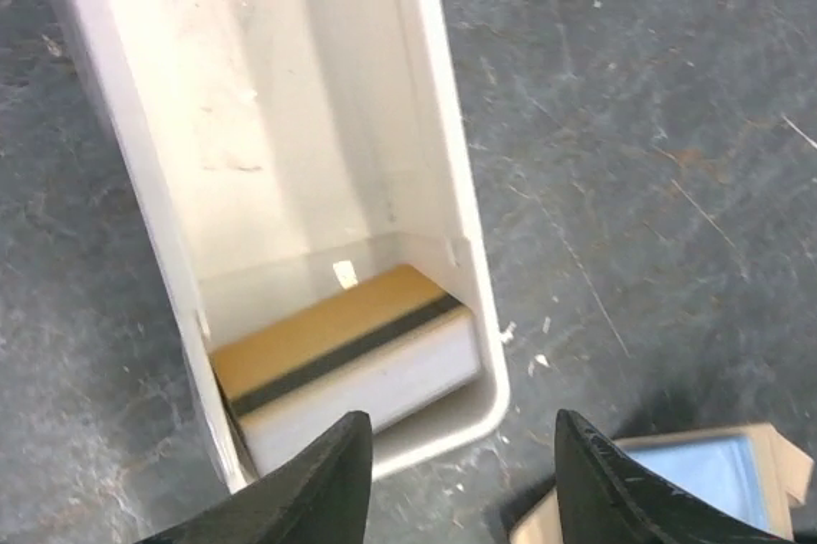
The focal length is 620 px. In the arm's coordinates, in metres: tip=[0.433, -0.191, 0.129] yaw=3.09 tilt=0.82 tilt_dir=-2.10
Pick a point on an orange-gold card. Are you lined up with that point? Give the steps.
Orange-gold card: at (332, 338)
Spot straight below the gripper: (378, 373)
Error right in the picture: about -0.009 m
Error up in the picture: about 0.010 m
Picture right, in the arm's axes = (cos(yaw), sin(yaw)) = (cos(3.09), sin(3.09)) = (-0.999, 0.052)
Picture up, in the arm's axes = (-sin(yaw), cos(yaw)) = (-0.052, -0.999)
Move = error right * picture right + error up * picture up = -0.009 * (-0.999, 0.052) + 0.010 * (-0.052, -0.999) = (0.008, -0.010) m
Goal = tip + move = (0.433, -0.191) + (0.008, -0.010) = (0.441, -0.201) m
Length of the move = sqrt(0.008^2 + (-0.010)^2) = 0.013 m
Lined up (within 0.02 m)? 0.013 < 0.02, so yes
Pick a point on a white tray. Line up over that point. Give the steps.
White tray: at (454, 172)
Spot straight below the gripper: (378, 373)
Error right in the picture: about 0.025 m
Error up in the picture: about 0.064 m
Picture right, in the arm's axes = (cos(yaw), sin(yaw)) = (cos(3.09), sin(3.09)) = (-0.999, 0.052)
Picture up, in the arm's axes = (-sin(yaw), cos(yaw)) = (-0.052, -0.999)
Move = error right * picture right + error up * picture up = 0.025 * (-0.999, 0.052) + 0.064 * (-0.052, -0.999) = (-0.028, -0.063) m
Goal = tip + move = (0.433, -0.191) + (-0.028, -0.063) = (0.405, -0.254) m
Length of the move = sqrt((-0.028)^2 + (-0.063)^2) = 0.069 m
Lined up already (within 0.02 m)? 0.069 >= 0.02, so no
